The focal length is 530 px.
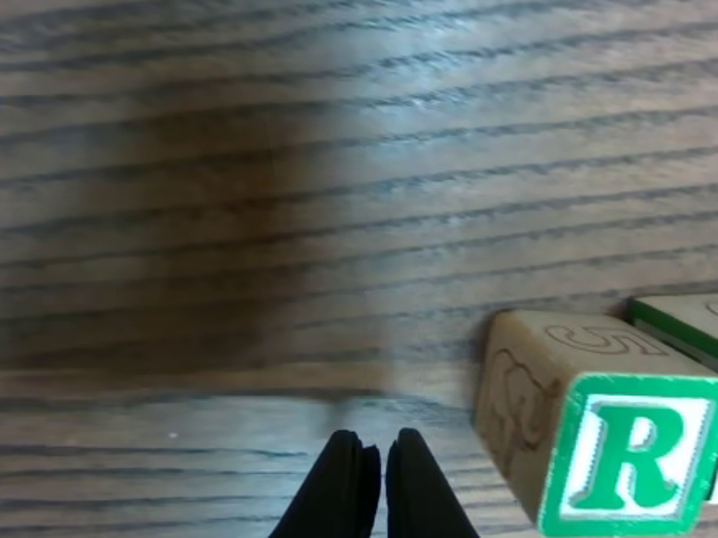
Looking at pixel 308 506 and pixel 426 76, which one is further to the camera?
pixel 426 76

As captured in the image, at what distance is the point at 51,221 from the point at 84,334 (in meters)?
0.021

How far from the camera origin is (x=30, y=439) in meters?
0.102

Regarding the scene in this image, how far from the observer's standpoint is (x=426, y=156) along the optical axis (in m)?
0.098

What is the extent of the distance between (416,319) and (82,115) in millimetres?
70

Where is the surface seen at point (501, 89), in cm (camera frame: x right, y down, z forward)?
(2.6, -3.3, 9.7)

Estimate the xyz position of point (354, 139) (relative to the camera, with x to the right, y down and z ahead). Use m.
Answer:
(-0.001, -0.023, 0.096)

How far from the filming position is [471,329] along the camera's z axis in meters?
0.109

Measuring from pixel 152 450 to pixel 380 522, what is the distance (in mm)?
52

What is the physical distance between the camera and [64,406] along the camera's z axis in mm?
101

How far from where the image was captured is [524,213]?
10.4cm

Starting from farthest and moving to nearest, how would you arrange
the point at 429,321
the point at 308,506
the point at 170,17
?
the point at 429,321 → the point at 170,17 → the point at 308,506

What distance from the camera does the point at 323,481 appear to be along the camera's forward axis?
7.2 cm

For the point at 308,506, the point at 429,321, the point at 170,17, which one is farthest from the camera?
the point at 429,321

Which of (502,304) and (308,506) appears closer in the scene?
(308,506)

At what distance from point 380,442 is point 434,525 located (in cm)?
5.2

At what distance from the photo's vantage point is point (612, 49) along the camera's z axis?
0.098 metres

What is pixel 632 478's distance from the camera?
86 mm

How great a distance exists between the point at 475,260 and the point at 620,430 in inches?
1.55

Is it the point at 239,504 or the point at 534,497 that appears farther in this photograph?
the point at 239,504

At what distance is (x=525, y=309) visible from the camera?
4.30 inches

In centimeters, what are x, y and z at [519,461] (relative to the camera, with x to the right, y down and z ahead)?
(2.8, 3.4, 9.3)
